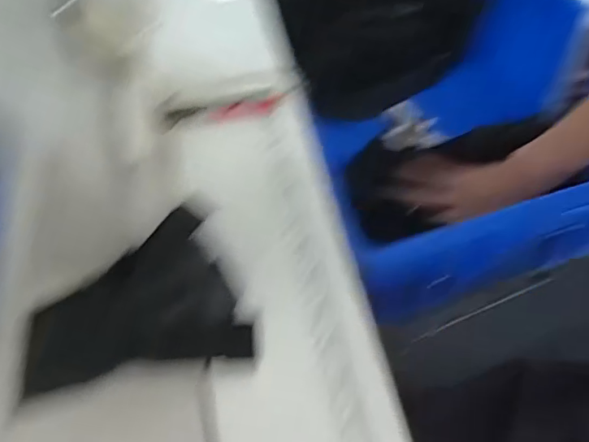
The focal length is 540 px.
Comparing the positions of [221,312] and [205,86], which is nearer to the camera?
[221,312]

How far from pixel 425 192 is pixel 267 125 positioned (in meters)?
0.234

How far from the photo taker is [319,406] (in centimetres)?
33.4

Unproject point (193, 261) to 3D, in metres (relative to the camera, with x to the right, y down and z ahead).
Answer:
(-0.072, 0.029, 0.385)

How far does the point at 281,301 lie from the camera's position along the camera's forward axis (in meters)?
0.369

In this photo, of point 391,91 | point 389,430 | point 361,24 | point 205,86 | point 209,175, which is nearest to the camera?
point 389,430

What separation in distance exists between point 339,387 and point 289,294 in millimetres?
71

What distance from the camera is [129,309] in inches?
14.57

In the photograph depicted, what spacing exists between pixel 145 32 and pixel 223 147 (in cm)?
13.8

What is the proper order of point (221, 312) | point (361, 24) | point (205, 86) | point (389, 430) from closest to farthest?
point (389, 430), point (221, 312), point (205, 86), point (361, 24)

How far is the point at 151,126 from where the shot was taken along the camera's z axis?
0.440 meters

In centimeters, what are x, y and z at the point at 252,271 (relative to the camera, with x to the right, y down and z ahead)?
(-3.0, 3.6, 38.0)

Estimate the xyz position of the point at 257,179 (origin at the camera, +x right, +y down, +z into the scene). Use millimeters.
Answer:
(-30, -33, 428)

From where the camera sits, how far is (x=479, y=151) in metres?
0.626

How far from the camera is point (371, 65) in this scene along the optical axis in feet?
2.428

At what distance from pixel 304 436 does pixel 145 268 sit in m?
0.160

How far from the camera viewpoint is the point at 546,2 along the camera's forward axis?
2.305ft

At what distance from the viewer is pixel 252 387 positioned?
341 mm

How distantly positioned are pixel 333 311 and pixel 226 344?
7.4 cm

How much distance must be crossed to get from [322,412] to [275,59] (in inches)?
12.23

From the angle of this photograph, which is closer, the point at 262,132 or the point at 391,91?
the point at 262,132

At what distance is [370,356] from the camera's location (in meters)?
0.348

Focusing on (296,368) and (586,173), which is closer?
(296,368)
